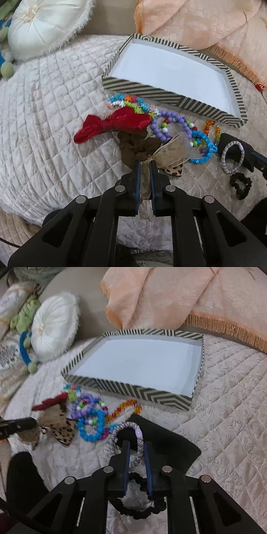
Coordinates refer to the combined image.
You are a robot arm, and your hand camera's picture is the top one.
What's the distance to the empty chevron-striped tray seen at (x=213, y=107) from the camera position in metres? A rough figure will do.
0.20 meters
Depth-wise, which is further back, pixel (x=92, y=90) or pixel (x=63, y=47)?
pixel (x=63, y=47)
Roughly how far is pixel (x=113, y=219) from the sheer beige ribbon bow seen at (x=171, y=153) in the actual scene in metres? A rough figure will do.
0.12 meters
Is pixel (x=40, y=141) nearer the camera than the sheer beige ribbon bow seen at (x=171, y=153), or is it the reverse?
the sheer beige ribbon bow seen at (x=171, y=153)
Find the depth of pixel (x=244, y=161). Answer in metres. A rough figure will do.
0.18 meters
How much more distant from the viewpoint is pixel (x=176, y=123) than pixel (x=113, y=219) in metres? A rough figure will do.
0.17 meters
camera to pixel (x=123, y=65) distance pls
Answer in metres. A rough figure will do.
0.27 meters
